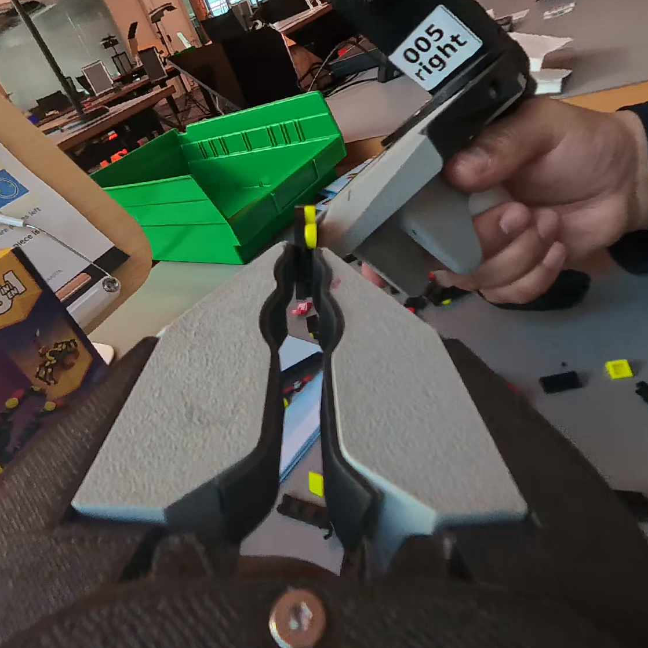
<question>Which of the point at column 180, row 441 and the point at column 587, row 428 is at the front, depth-wise? Tell me briefly.</question>
<answer>I'd say the point at column 180, row 441.</answer>
<question>What's the camera depth reading for the point at column 59, row 492? Report lengths in millimeters. Tell me briefly.</question>
<answer>About 66 mm.</answer>
<question>Checking: how far is the point at column 59, row 492 from the point at column 521, row 313? Report lengths in millimeters. Tell me briefly.</question>
<answer>The distance is about 267 mm.</answer>
<question>How far does the camera sit from the point at column 637, row 20? Report lengths in millimeters. Tell me briefly.</question>
<answer>Approximately 581 mm.</answer>
<question>Estimate the camera's range to the point at column 521, row 313. Report lengths in millimeters. Tell me briefly.</question>
<answer>Roughly 283 mm from the viewpoint.</answer>
<question>Which object lies further away from the lens, the point at column 602, row 115 or the point at column 487, row 512? Tell me briefly.</question>
<answer>The point at column 602, row 115 is further.</answer>
<question>The point at column 602, row 115 and the point at column 180, row 441: distance? Report lengths in millimeters. Tell me briefly.</question>
<answer>Around 245 mm.</answer>
<question>What distance is there between the point at column 487, row 512 and the point at column 637, row 20? Report lengths in millimeters. Tell me briefly.</question>
<answer>About 755 mm, straight-line.</answer>
